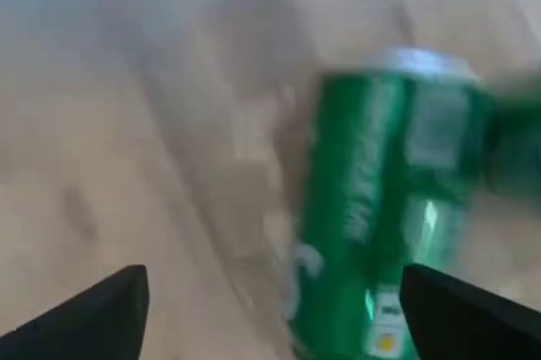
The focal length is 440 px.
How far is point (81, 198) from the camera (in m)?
0.24
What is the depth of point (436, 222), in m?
0.15
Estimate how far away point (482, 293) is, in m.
0.09
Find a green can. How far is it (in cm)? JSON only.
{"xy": [402, 110], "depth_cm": 14.4}
